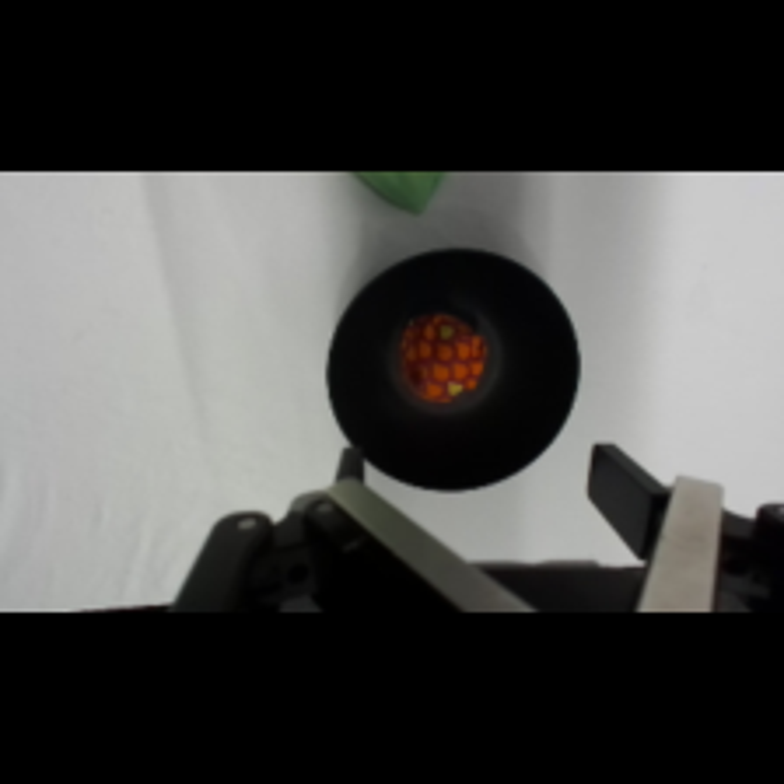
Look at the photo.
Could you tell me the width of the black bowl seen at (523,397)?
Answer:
179mm
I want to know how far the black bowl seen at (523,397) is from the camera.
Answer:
342mm
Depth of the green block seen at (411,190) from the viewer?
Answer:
296mm
